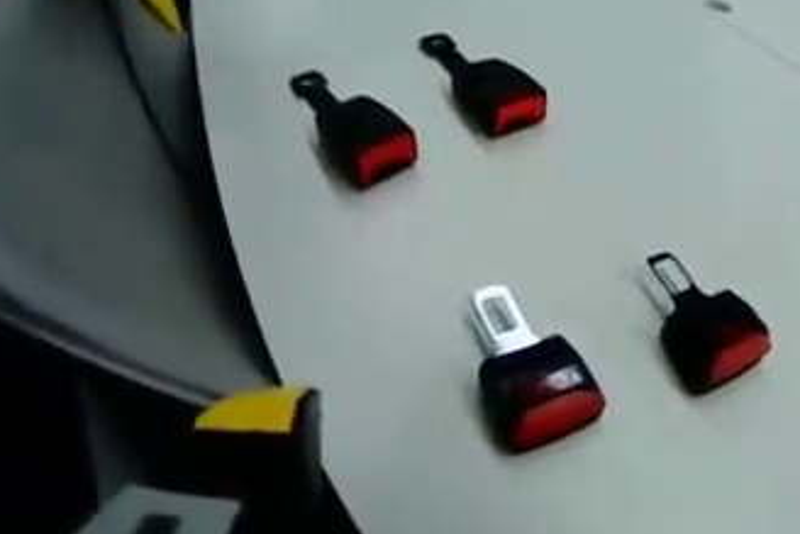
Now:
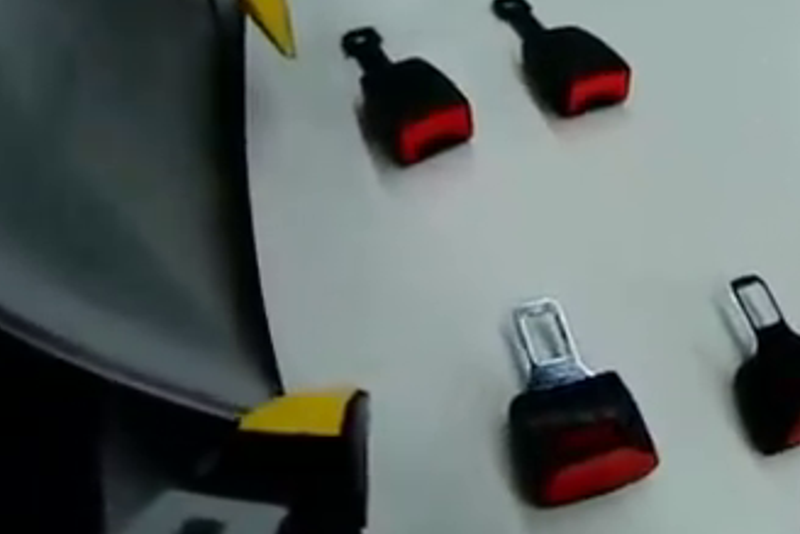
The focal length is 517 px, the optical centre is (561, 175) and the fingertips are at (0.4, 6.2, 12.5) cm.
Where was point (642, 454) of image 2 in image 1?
[593, 399]
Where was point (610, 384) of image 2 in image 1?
[558, 344]
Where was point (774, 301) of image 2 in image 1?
[685, 271]
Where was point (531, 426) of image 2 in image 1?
[498, 385]
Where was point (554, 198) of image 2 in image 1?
[492, 205]
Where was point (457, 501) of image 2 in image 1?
[443, 454]
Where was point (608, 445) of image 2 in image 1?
[564, 394]
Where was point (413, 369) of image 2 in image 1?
[391, 351]
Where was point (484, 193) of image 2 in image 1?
[431, 207]
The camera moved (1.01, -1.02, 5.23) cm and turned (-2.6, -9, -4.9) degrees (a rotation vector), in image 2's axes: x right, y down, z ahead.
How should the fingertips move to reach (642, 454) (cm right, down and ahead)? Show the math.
In image 1: (593, 399)
Lens distortion: too large to triangulate
Depth by eye ≈ 17.2 cm
Right of the camera ≈ 3.0 cm
Down from the camera ≈ 10.5 cm
Offset = (right, down, depth) − fingertips = (3.0, 10.5, 17.2) − (0.4, 6.2, 12.5) = (2.6, 4.3, 4.7) cm
Between the fingers? no
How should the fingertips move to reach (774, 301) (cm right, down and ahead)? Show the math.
In image 1: (685, 271)
Lens distortion: too large to triangulate
Depth by eye ≈ 23.5 cm
Right of the camera ≈ 10.5 cm
Down from the camera ≈ 6.2 cm
Offset = (right, down, depth) − fingertips = (10.5, 6.2, 23.5) − (0.4, 6.2, 12.5) = (10.1, 0.0, 11.0) cm
Between the fingers? no
